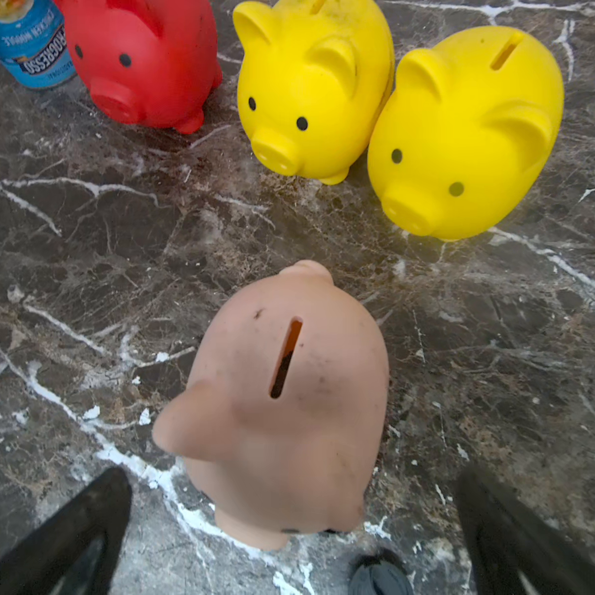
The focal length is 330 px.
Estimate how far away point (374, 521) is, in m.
0.20
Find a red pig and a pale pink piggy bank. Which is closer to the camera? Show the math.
Red pig: pixel (141, 46), depth: about 22.3 cm
Pale pink piggy bank: pixel (273, 424), depth: about 12.6 cm
Compare the depths: 12.6 < 22.3
Closer: pale pink piggy bank
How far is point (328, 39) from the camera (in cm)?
17.1
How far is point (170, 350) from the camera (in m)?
0.24
